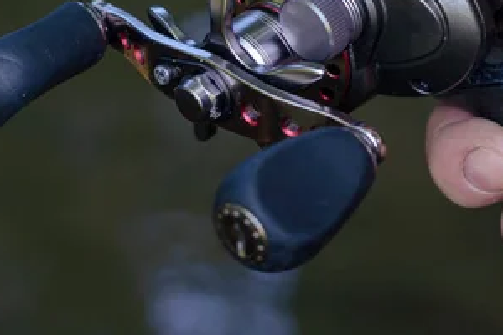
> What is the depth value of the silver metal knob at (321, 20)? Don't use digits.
Thirty-eight centimetres.
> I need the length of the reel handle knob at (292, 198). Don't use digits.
Three centimetres.
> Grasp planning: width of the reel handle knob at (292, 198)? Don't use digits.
Two centimetres.
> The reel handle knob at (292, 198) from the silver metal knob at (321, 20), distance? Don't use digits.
Five centimetres.
